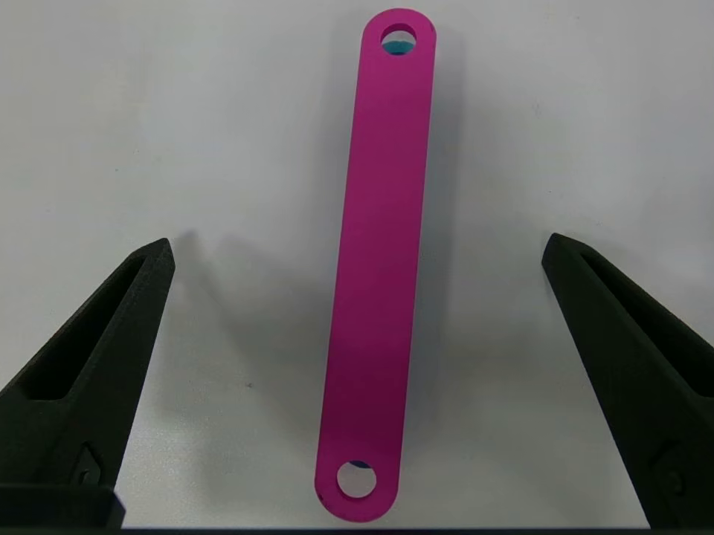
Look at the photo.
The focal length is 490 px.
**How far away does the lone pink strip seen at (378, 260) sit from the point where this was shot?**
I'd estimate 4.9in.

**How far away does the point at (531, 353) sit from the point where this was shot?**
I'd estimate 5.3in.

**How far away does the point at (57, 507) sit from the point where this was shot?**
I'd estimate 2.2in.

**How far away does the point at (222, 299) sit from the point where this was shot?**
I'd estimate 5.4in.

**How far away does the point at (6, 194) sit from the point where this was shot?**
I'd estimate 5.7in.

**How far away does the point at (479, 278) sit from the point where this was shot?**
I'd estimate 5.4in.

